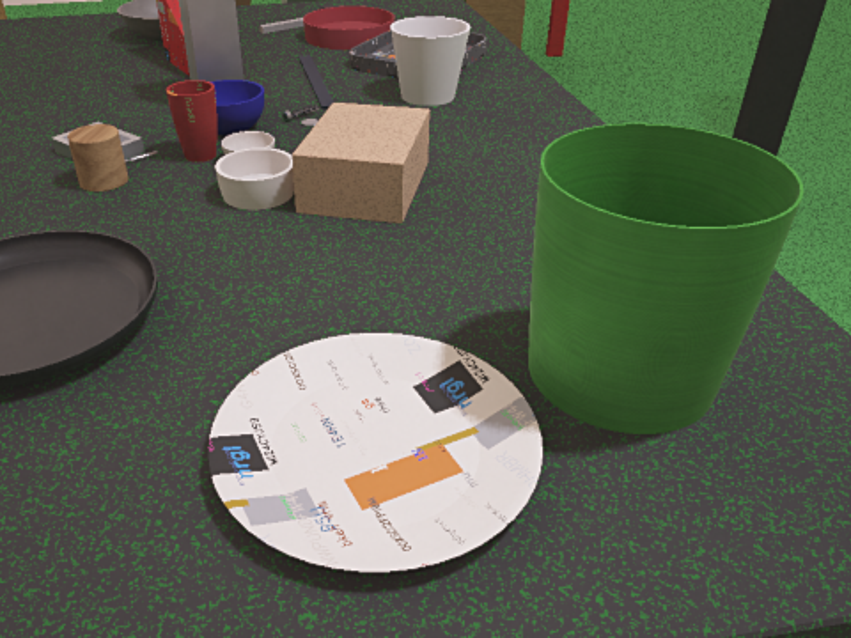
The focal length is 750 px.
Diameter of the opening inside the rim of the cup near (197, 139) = 0.04m
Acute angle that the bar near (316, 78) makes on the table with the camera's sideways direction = 75°
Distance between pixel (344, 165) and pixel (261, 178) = 0.08m
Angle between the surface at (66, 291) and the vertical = 90°
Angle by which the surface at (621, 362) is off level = 86°
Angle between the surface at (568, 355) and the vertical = 4°
